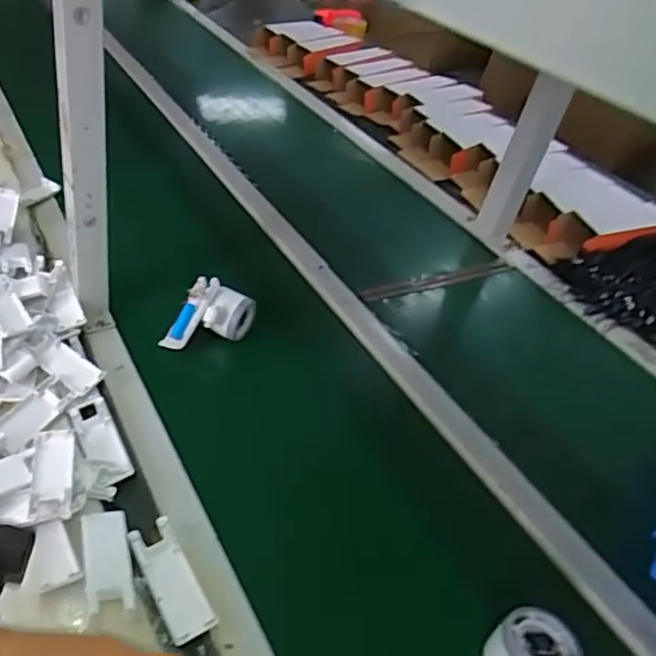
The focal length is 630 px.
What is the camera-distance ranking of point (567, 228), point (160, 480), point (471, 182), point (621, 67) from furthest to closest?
point (471, 182) → point (567, 228) → point (160, 480) → point (621, 67)

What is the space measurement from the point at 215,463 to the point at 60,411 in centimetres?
23.6

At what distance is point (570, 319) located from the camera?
1.004 m

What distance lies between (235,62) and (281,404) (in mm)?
1316

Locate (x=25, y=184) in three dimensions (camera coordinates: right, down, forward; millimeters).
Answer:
(-501, -238, 957)

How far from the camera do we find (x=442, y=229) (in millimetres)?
1204

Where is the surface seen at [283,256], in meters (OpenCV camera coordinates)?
(-0.075, -0.110, 0.970)

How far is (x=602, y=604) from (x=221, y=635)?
1.167 ft

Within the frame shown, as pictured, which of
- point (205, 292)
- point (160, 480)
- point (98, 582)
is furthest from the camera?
point (205, 292)

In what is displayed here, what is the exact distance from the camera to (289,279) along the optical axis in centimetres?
94.2

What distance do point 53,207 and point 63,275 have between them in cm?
26.2

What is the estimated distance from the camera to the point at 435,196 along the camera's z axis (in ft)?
4.034

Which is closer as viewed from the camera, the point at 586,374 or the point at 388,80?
the point at 586,374

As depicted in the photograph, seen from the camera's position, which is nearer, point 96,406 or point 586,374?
point 96,406

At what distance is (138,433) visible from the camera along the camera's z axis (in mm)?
669

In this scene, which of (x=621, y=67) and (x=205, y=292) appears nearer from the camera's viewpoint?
(x=621, y=67)

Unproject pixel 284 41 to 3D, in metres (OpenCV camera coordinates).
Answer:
(-0.118, -0.725, 1.571)

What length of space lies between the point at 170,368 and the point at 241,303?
131 mm

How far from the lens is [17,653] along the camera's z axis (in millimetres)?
294

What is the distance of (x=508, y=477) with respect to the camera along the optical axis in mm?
736

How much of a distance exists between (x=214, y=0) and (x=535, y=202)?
1.447 m

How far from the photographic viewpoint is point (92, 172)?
0.644 meters

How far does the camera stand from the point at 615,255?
109.8 cm
